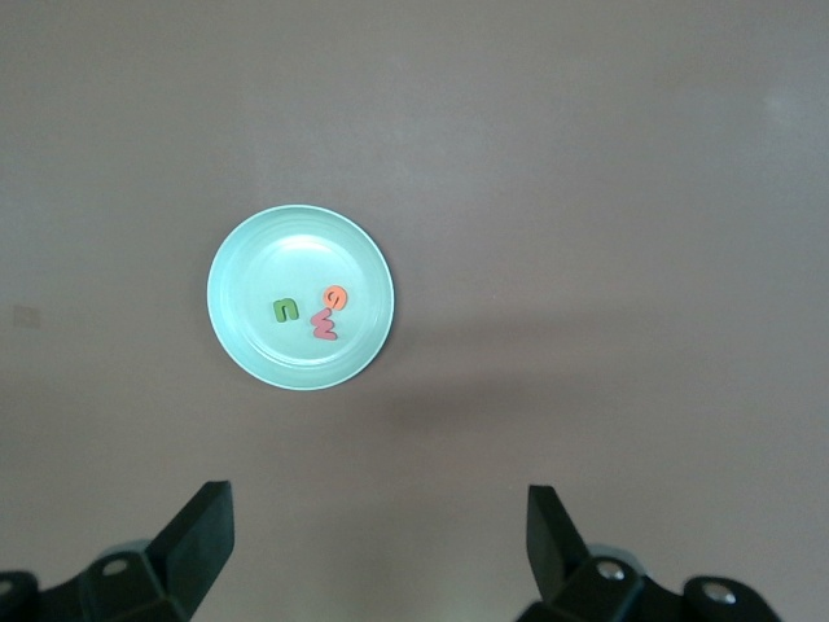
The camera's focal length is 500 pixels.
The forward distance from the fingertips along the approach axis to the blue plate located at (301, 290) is 40 cm.
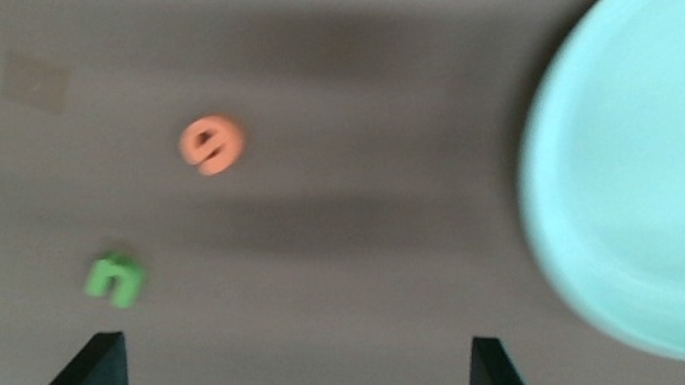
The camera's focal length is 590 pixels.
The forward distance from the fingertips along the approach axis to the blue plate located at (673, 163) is 10 cm.
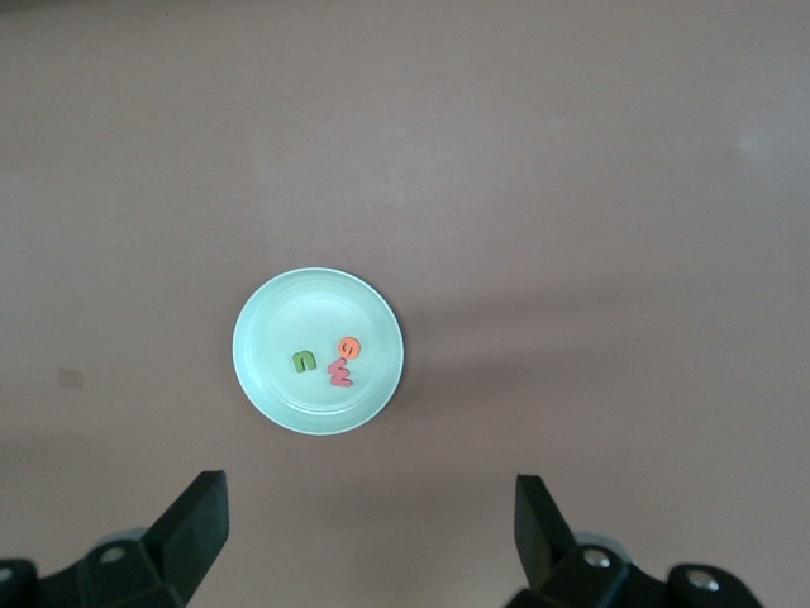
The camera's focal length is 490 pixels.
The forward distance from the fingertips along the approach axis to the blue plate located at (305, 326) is 42 cm.
